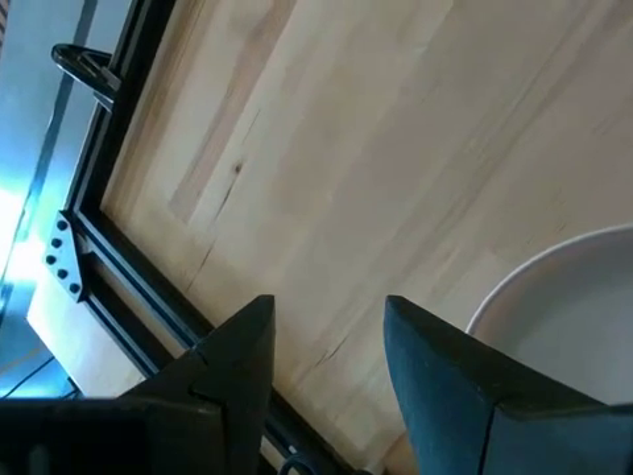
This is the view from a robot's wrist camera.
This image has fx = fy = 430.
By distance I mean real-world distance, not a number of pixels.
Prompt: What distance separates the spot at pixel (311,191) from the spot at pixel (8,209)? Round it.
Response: 2.34 m.

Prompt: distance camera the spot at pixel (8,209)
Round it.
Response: 2.04 m.

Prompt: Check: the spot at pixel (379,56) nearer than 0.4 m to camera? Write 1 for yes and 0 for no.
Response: 1

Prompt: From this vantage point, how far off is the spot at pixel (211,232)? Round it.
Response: 0.32 m.

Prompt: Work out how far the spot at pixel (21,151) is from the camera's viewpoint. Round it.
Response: 1.92 m.

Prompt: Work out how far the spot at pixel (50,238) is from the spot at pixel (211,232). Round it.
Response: 0.18 m.

